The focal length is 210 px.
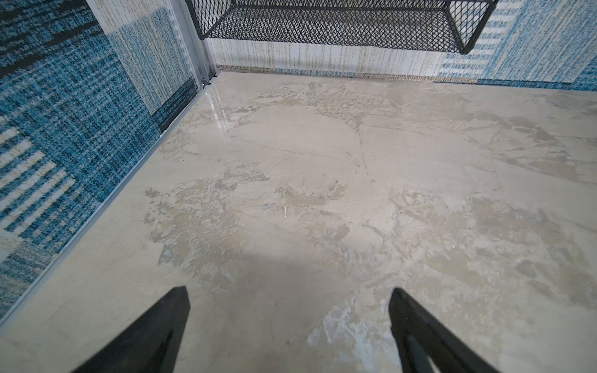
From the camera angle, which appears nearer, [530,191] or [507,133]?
[530,191]

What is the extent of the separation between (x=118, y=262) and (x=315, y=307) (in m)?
0.171

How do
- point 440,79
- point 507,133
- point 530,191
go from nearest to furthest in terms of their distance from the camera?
point 530,191, point 507,133, point 440,79

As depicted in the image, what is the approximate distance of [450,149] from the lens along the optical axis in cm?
24.5

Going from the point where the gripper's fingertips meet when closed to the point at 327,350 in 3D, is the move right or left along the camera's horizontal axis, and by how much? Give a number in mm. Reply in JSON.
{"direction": "right", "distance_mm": 27}

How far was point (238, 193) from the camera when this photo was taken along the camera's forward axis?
221mm

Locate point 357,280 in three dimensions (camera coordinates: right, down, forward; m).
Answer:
(0.054, 0.073, 0.163)

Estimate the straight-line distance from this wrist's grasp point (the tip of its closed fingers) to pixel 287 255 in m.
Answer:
0.084

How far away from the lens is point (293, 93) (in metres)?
0.341

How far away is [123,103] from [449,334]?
0.394 m

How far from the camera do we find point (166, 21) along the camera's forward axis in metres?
0.350

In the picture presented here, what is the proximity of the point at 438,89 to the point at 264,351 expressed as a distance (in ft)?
1.283

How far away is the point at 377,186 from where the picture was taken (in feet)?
0.712

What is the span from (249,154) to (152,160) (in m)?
0.120

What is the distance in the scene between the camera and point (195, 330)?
0.149 meters

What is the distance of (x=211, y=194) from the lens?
0.223m

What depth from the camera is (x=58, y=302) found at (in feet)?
0.542

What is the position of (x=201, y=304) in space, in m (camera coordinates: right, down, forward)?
(-0.065, 0.088, 0.159)

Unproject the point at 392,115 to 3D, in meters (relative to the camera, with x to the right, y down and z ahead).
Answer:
(0.146, -0.085, 0.290)

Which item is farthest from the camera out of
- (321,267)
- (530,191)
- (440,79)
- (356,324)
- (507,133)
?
(440,79)

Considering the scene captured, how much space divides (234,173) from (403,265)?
18.4cm

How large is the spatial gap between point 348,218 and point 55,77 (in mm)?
332

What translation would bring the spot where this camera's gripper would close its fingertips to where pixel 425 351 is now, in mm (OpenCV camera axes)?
(49, 5, -22)

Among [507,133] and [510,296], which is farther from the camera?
[507,133]

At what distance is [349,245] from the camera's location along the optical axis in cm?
18.0

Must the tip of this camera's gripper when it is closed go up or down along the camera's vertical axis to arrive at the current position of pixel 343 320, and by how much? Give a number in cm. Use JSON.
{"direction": "down", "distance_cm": 4.1}

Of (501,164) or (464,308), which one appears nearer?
(464,308)
